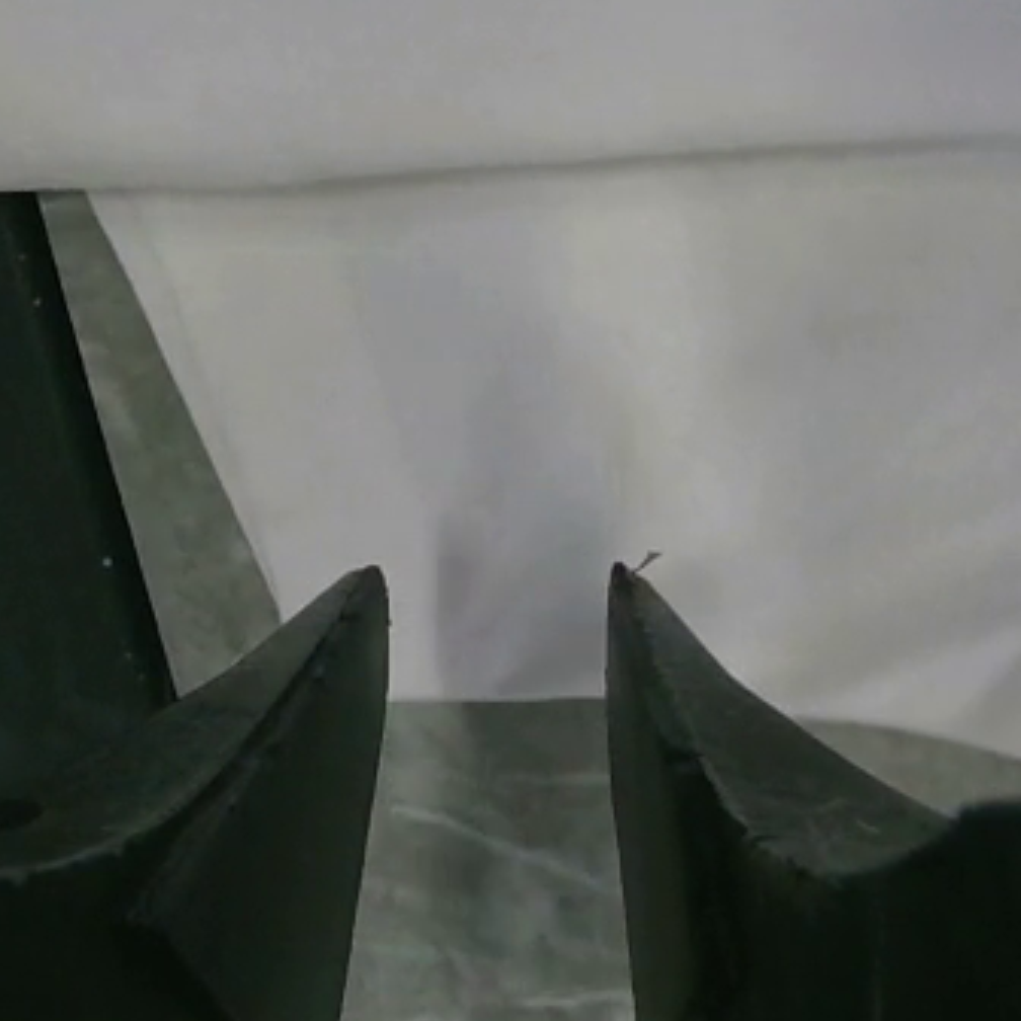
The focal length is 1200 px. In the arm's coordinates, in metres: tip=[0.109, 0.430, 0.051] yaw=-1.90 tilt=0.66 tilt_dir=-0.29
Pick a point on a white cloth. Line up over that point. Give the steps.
White cloth: at (885, 177)
Where the gripper would land: (510, 524)
Offset right in the image ≈ 0.054 m
Offset up in the image ≈ 0.052 m
Image right, in the arm's axes = (cos(yaw), sin(yaw)) = (cos(-1.90), sin(-1.90)) = (-0.323, -0.946)
Image up, in the arm's axes = (-sin(yaw), cos(yaw)) = (0.946, -0.323)
Move = offset right * image right + offset up * image up = 0.054 * (-0.323, -0.946) + 0.052 * (0.946, -0.323) = (0.032, -0.068) m
Target = tip + move = (0.109, 0.430) + (0.032, -0.068) = (0.141, 0.362) m
Distance to move = sqrt(0.032^2 + (-0.068)^2) = 0.075 m
Already lined up (within 0.02 m)? 0.075 >= 0.02, so no
